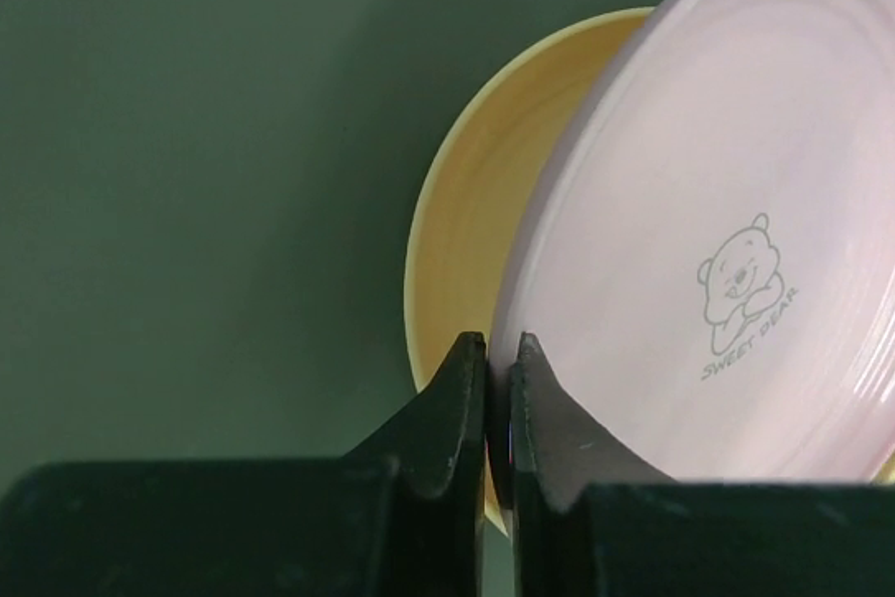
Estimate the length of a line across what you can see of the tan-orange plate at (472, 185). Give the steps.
Physical span ≈ 11.6 cm
Edge pixels: (407, 352), (572, 25)
Span in the image = √((572 − 407)² + (352 − 25)²) = 366 px
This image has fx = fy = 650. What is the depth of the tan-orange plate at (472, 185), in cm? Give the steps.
Depth = focal length × physical span / span in the image = 650 × 11.6 / 366 = 20.6 cm
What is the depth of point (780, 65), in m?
0.159
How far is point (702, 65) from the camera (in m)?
0.148
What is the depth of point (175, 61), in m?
0.204
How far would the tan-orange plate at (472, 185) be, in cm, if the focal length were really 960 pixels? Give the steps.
Depth = focal length × physical span / span in the image = 960 × 11.6 / 366 = 30.4 cm
